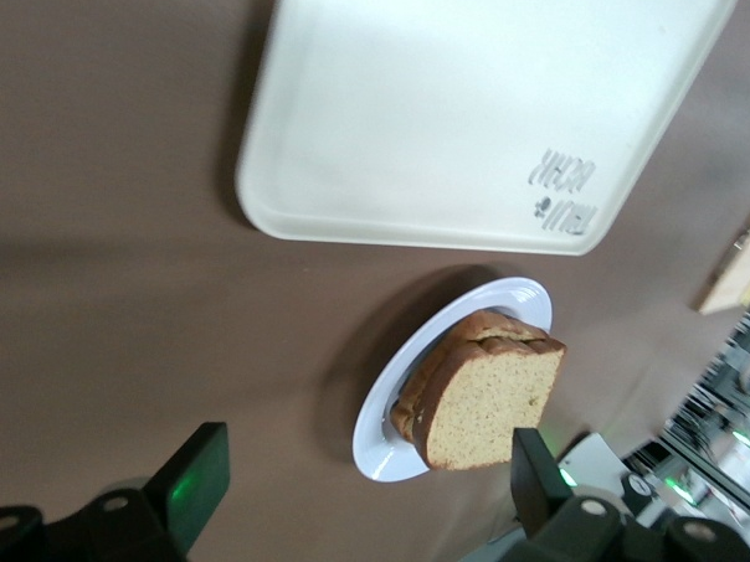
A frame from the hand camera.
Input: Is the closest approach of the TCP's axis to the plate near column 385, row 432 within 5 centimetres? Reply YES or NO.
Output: NO
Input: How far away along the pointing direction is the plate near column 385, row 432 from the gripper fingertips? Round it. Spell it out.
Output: Twenty-three centimetres
